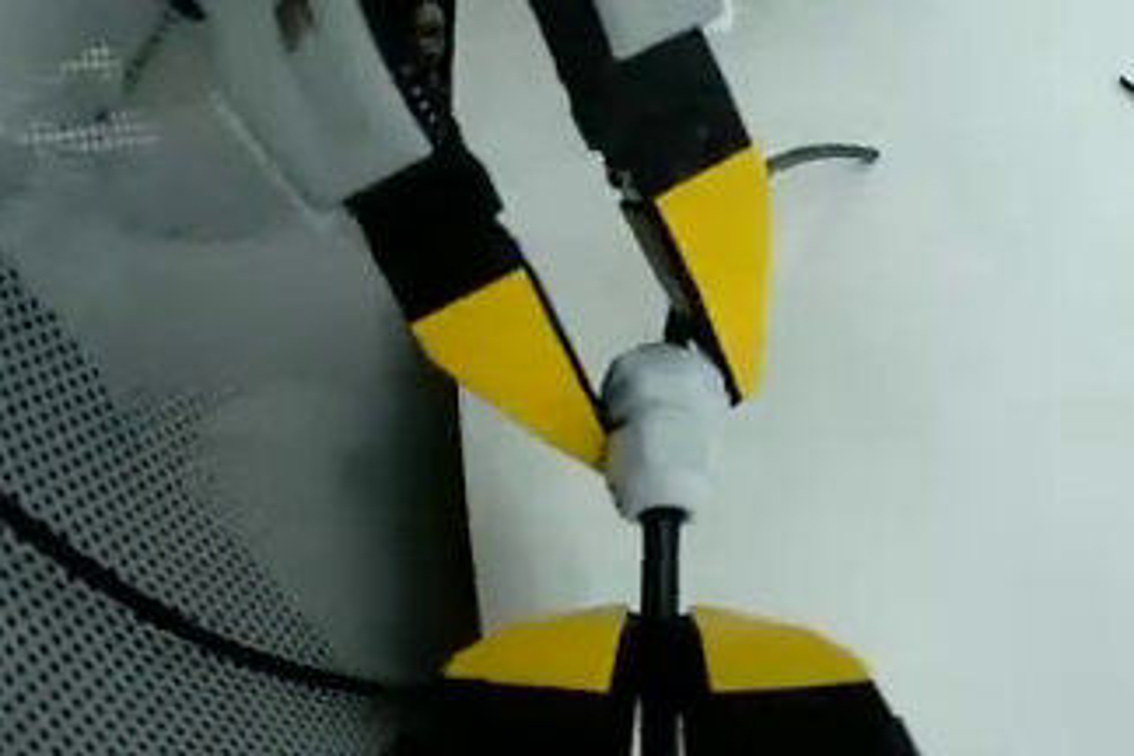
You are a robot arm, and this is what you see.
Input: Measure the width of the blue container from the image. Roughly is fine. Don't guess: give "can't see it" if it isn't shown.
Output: can't see it
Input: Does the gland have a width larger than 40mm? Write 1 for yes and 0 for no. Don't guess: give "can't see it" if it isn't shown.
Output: 0
